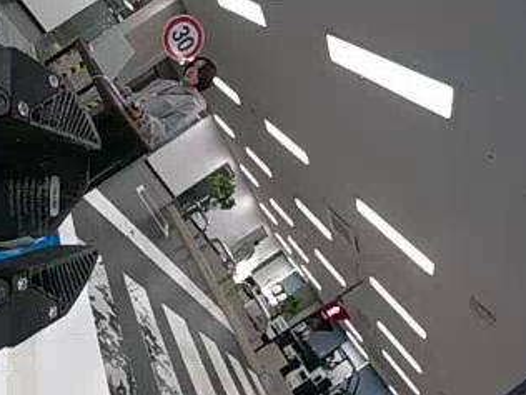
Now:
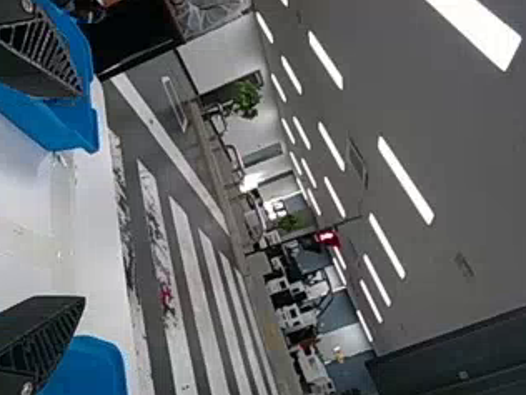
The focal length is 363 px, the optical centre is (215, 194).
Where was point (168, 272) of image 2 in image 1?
[175, 391]
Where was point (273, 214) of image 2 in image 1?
[274, 299]
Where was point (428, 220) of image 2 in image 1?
[430, 271]
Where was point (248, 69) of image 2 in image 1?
[217, 164]
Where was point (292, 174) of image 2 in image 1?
[282, 254]
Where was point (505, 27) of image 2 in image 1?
[432, 81]
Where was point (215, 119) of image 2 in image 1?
[195, 216]
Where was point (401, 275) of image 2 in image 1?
[422, 335]
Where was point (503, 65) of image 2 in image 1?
[446, 114]
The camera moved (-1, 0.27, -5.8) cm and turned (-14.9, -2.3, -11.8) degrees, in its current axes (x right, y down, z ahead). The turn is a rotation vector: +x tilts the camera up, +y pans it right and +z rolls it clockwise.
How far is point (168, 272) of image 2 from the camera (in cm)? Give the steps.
Same point in image 1: (175, 391)
Lens distortion: small
Without the rotation = (175, 391) rotated by (14.9, 2.3, 11.8) degrees = (166, 272)
Shift in x = 166 − 168 = -2 px, too small to triangulate
Depth ≈ 313.7 cm
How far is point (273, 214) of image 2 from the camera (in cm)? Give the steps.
Same point in image 1: (274, 299)
Lens distortion: small
Without the rotation = (274, 299) rotated by (14.9, 2.3, 11.8) degrees = (274, 214)
Shift in x = 274 − 273 = 1 px, too small to triangulate
Depth ≈ 854.3 cm
